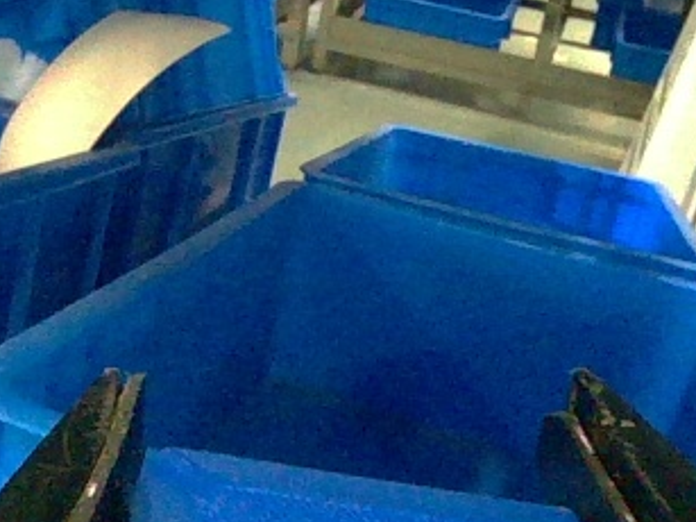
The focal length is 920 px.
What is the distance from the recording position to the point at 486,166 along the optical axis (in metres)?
1.081

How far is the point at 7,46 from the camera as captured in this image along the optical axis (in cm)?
76.2

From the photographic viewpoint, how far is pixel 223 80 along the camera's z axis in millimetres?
927

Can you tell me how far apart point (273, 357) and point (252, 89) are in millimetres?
400

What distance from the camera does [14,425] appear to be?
0.288 meters

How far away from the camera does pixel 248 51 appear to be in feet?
3.291

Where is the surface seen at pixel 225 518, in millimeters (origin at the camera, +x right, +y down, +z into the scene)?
(-11, 23, 85)

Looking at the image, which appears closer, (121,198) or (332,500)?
(332,500)

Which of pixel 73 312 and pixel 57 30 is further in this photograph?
pixel 57 30

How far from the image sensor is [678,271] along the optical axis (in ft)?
2.202

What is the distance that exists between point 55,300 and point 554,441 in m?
0.590

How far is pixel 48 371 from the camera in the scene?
13.32 inches

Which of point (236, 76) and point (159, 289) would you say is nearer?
point (159, 289)

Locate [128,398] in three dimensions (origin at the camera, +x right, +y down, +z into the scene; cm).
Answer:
(-2.0, 1.2, 8.2)

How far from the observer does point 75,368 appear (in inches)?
14.29

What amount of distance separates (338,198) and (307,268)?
2.38 inches

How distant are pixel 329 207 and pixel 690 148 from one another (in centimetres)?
85.2

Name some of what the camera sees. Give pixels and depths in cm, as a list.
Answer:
- deep blue crate (105, 332): 38.5 cm
